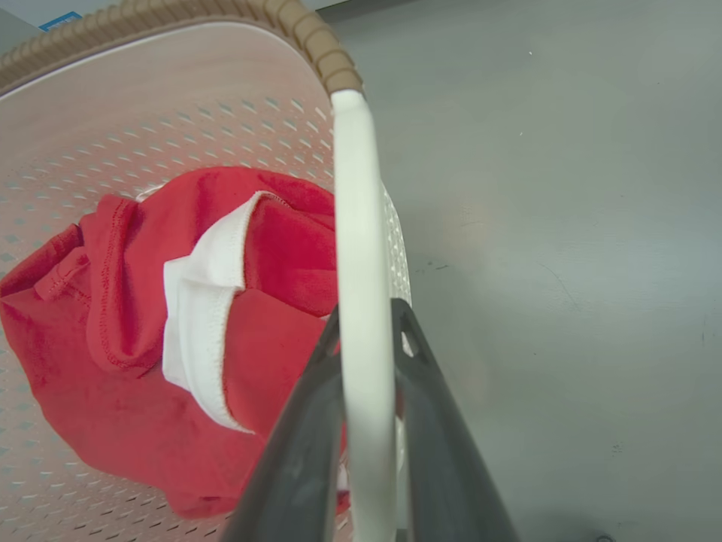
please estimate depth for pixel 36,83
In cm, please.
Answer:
Approximately 16.9 cm.
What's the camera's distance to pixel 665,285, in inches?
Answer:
Roughly 8.0 in from the viewpoint.
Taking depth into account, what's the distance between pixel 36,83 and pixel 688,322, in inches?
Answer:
About 13.6 in apart.
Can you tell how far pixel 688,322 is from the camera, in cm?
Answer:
That's 19.7 cm.
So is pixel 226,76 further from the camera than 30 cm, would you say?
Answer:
No
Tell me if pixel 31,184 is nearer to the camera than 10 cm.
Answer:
No
